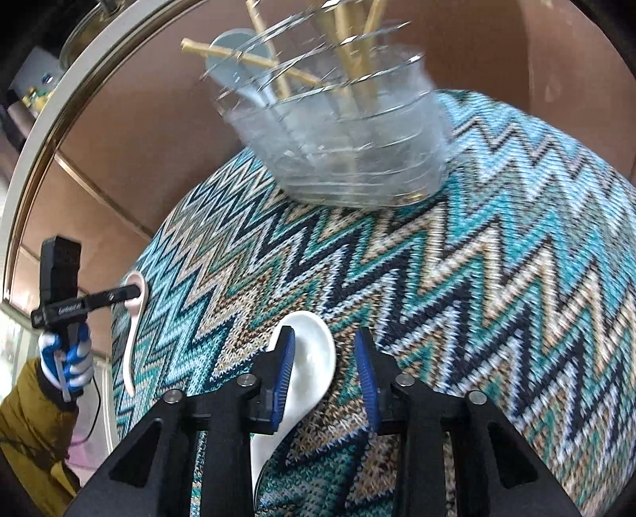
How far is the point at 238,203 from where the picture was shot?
0.825ft

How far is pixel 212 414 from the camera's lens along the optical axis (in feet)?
0.198

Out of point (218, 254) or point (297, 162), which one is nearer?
point (297, 162)

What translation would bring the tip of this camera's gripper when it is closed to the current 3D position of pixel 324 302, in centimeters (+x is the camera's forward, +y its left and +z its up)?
(2.0, 0.0, 1.8)

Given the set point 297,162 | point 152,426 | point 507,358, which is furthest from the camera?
point 297,162

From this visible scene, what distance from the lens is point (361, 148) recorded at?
4.56 inches

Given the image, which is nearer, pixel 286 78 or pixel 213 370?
pixel 286 78

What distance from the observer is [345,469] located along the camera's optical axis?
0.093m

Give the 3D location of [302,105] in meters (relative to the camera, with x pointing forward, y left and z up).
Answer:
(0.103, 0.010, 0.083)

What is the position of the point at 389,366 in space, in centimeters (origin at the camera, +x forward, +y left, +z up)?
(8.8, -2.6, -3.7)

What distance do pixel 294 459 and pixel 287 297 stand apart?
0.104m

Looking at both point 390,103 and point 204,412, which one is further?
point 390,103

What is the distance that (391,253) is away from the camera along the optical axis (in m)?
0.147

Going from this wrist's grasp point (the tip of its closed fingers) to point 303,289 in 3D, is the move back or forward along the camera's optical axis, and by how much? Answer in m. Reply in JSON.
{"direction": "forward", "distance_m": 0.031}

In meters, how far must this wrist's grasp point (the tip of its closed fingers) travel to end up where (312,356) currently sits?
0.012

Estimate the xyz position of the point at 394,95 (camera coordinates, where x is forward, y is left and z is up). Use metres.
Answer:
(0.088, -0.033, 0.081)

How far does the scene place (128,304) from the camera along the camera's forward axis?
234mm

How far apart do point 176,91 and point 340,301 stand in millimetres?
373

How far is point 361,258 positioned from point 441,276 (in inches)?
2.03

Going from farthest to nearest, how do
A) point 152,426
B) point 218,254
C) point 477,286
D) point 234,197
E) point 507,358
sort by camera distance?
point 234,197, point 218,254, point 477,286, point 507,358, point 152,426

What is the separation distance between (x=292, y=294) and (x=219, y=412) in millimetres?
104

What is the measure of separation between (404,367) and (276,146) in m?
0.149

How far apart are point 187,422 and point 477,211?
0.616 feet

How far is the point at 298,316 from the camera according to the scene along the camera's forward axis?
136mm

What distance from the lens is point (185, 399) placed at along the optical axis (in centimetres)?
6.6

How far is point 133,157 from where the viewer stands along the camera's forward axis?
0.275m

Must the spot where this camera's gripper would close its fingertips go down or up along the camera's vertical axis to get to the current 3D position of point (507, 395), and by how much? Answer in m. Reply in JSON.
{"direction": "down", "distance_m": 0.023}
